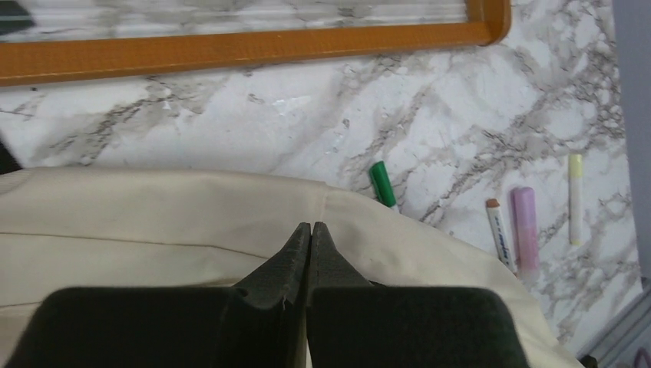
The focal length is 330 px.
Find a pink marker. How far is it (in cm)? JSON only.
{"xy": [525, 230], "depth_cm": 38.3}
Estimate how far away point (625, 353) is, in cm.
53.7
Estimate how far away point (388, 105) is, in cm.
30.3
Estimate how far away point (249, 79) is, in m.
0.25
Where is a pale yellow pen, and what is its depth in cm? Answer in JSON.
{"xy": [575, 198], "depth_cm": 43.9}
